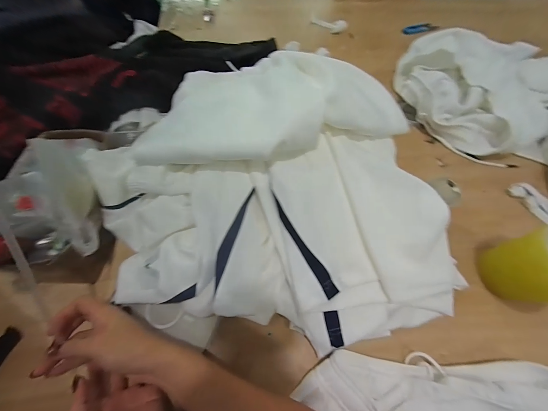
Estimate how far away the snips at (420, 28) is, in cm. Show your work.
Edges: (402, 33), (437, 26)
Real span ≈ 10.3 cm
Span in pixels = √((437 - 402)² + (33 - 26)²) = 36 px
Focal length ≈ 240 px
Depth = focal length × real span / span in pixels = 240 × 10.3 / 36 = 68.7 cm
